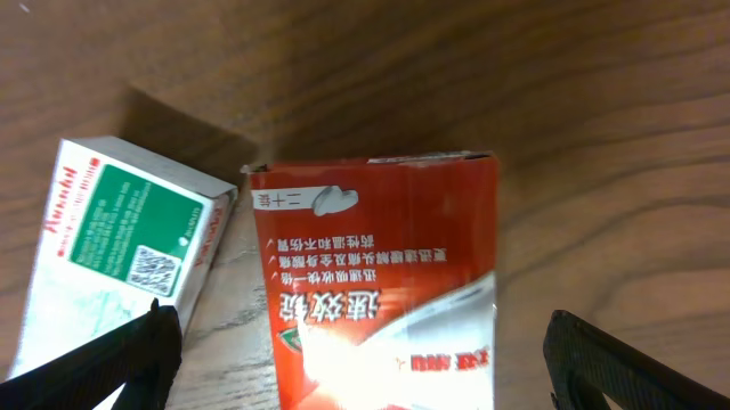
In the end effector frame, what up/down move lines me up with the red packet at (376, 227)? 0.9 inches up.
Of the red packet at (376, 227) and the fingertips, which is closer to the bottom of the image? The fingertips.
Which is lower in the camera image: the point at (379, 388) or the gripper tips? The point at (379, 388).
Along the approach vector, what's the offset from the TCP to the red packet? Roughly 0.7 inches.
